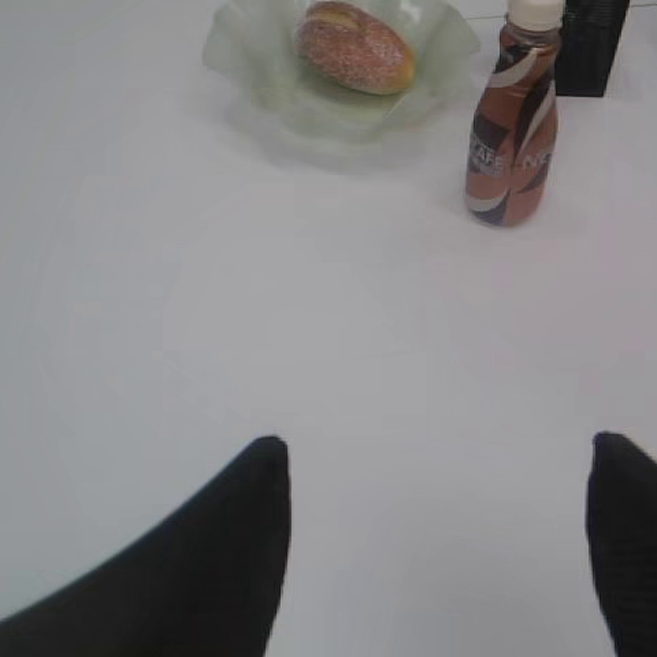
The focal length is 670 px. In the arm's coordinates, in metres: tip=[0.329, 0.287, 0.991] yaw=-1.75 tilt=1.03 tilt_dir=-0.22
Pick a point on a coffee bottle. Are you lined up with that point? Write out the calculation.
Coffee bottle: at (515, 117)
Going straight down, the gripper lands: below the image
Error right in the image ≈ 0.061 m
Error up in the image ≈ 0.307 m
Image right, in the arm's axes = (cos(yaw), sin(yaw)) = (cos(-1.75), sin(-1.75)) = (-0.178, -0.984)
Image up, in the arm's axes = (-sin(yaw), cos(yaw)) = (0.984, -0.178)
Move = error right × image right + error up × image up = 0.061 × (-0.178, -0.984) + 0.307 × (0.984, -0.178) = (0.291, -0.115) m
New position = tip + move = (0.329, 0.287) + (0.291, -0.115) = (0.620, 0.172) m
Length of the move = √(0.291² + (-0.115)²) = 0.313 m
Lined up (within 0.02 m)? 0.313 ≥ 0.02, so no
